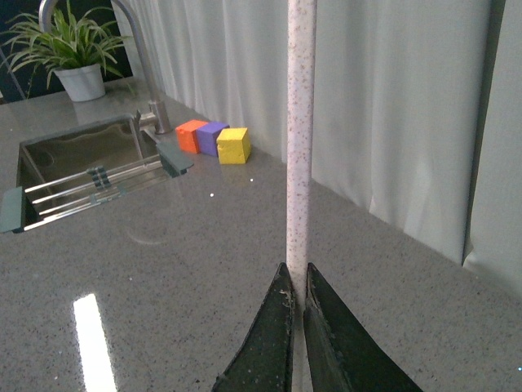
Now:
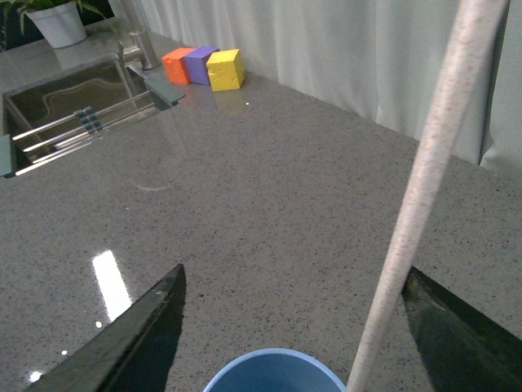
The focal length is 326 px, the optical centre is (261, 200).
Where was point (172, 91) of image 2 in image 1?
[182, 159]
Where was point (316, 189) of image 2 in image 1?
hidden
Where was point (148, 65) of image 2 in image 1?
[160, 130]
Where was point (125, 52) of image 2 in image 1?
[141, 118]
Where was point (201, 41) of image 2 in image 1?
[213, 114]
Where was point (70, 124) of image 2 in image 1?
[81, 180]
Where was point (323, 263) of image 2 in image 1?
hidden
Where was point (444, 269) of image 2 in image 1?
[429, 374]
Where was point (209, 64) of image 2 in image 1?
[219, 140]
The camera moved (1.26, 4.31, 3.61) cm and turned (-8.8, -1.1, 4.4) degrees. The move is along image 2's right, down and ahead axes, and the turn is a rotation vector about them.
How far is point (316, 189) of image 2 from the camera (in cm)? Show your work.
Match in image 1: hidden, so can't triangulate
Depth by eye ≈ 41.1 cm
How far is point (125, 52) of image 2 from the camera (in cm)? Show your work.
Match in image 1: (141, 118)
Lens distortion: small
Corrected for the turn = (141, 118) rotated by (8.8, 1.1, -4.4) degrees = (134, 73)
Shift in y = 73 − 52 = 21 px
Pixels from centre = 73 − 200 = -127 px
Depth = (focal length × move down − pixels from centre × move ahead) / shift = (326 × 4.31 − (-127) × 3.61) / 21 = (1405.06 − (-458.47)) / 21 = 1863.53 / 21 = 88.7 cm
